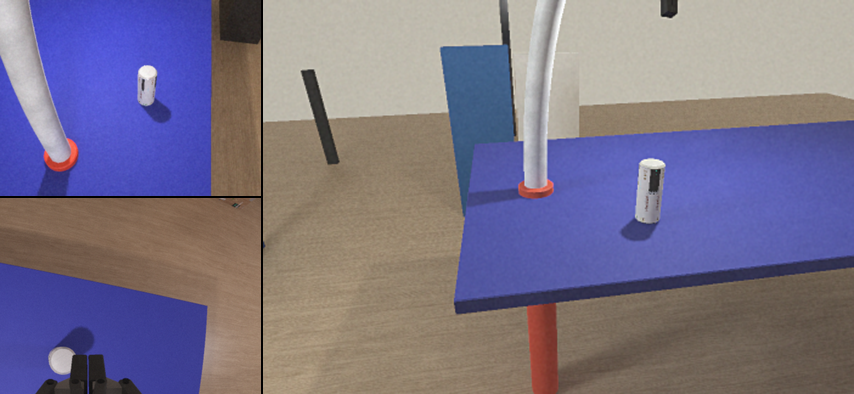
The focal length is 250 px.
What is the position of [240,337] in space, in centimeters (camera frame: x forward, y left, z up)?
(166.7, -81.1, -29.5)

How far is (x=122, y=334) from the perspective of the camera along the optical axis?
618 millimetres

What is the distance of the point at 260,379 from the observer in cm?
166.7

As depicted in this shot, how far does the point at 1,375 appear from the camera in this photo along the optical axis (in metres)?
0.498

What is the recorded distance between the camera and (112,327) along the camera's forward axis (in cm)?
61.4

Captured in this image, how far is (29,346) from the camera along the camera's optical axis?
1.758 feet

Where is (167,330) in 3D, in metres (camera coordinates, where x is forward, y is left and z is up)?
(0.663, -0.102, -0.092)

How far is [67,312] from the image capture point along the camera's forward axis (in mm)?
583

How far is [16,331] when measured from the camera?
20.95 inches

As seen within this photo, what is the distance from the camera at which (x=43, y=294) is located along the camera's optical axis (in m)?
0.573

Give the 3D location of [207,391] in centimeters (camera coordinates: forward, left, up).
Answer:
(148.9, -51.7, -61.3)

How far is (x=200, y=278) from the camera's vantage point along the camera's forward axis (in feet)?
5.391
